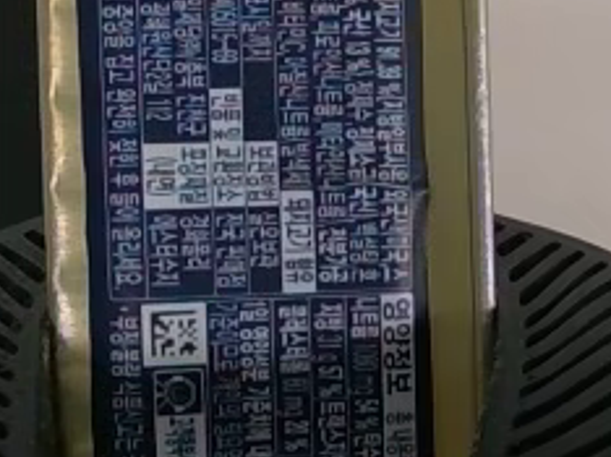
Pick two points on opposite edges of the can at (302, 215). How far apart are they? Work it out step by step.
Physical size: about 4.5 cm
Edge pixels: (48, 224), (489, 209)
Size in the image = sqrt((489 - 48)^2 + (224 - 209)^2) = 441 px
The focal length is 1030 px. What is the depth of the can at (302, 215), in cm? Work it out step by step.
Depth = focal length * physical size / size in the image = 1030 * 4.5 / 441 = 10.5 cm
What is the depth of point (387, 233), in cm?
10.5
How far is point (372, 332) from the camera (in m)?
0.11
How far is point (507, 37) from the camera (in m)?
0.47
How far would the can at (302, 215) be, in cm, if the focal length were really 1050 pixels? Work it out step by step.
Depth = focal length * physical size / size in the image = 1050 * 4.5 / 441 = 10.7 cm
